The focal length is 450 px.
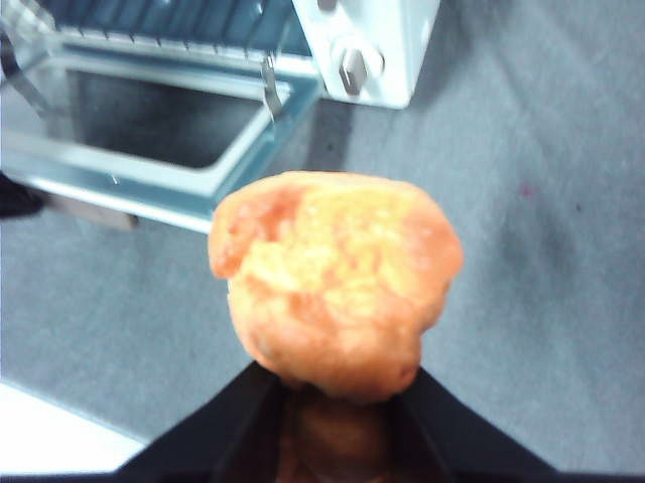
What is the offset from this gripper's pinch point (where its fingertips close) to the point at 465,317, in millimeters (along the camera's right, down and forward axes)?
(92, 24, 193)

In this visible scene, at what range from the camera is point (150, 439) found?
0.335 m

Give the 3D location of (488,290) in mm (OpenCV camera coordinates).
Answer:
(110, 35, 319)

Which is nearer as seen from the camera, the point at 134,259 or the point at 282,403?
the point at 282,403

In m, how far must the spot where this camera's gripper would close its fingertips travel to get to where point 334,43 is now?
0.230

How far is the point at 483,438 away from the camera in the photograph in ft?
0.241

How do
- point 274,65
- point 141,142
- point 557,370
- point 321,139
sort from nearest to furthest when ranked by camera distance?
1. point 557,370
2. point 274,65
3. point 321,139
4. point 141,142

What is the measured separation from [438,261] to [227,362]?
0.944ft

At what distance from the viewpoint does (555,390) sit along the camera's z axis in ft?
0.956

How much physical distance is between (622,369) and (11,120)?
57.0 centimetres

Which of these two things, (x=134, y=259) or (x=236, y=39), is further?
(x=134, y=259)

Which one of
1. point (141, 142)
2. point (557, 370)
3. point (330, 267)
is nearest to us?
point (330, 267)

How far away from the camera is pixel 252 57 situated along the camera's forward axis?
0.353 metres

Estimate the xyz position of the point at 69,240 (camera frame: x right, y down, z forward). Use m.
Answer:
(-0.230, 0.001, 0.401)

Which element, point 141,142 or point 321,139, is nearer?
point 321,139

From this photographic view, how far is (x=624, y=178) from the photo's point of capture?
0.321 m

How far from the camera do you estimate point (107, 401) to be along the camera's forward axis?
13.78 inches

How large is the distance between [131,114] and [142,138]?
3.2cm

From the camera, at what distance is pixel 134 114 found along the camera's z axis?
42.7 centimetres

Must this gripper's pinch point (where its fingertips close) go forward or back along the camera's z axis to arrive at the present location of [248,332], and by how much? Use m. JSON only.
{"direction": "back", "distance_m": 0.037}

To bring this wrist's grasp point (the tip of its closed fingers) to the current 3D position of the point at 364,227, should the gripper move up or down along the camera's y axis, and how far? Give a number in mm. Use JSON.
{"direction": "up", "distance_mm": 32}

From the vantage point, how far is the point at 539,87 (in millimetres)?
354

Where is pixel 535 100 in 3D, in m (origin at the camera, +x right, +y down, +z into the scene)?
(0.158, -0.108, 0.352)

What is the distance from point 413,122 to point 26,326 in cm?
36.5

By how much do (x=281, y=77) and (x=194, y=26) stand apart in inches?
3.43

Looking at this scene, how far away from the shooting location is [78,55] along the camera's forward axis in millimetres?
429

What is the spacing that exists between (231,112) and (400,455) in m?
0.364
